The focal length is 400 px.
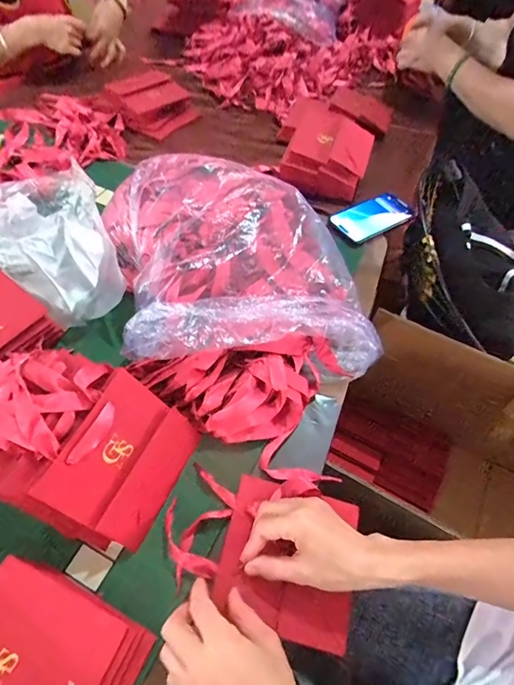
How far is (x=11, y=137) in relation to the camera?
2.659ft

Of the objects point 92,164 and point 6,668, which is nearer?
point 6,668

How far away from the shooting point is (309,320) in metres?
0.482

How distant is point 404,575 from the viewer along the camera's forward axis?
0.366 m

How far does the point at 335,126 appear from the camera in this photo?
74.9 cm

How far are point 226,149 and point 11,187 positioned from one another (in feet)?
1.365

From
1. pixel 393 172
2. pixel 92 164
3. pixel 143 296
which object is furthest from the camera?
pixel 393 172

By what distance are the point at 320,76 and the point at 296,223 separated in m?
0.671

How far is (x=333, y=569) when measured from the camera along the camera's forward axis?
1.186 ft

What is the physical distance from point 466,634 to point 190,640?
0.999 feet

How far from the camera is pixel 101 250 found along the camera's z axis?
1.736 ft

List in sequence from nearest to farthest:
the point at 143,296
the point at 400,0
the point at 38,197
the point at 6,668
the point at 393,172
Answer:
the point at 6,668 < the point at 143,296 < the point at 38,197 < the point at 393,172 < the point at 400,0

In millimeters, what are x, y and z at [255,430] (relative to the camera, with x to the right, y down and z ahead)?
(-2, 106, 482)

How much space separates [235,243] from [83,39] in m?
0.872

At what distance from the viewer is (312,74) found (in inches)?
39.11

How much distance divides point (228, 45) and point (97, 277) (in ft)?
2.737

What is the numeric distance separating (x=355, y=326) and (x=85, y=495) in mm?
348

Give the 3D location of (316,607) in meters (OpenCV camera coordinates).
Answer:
(0.059, 0.261, 0.393)

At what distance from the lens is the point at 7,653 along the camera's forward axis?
1.134ft

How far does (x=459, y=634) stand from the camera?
42.1 cm

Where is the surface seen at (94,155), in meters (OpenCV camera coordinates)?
(-0.324, -0.373, 0.795)

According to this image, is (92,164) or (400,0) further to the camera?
(400,0)

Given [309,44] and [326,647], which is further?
[309,44]
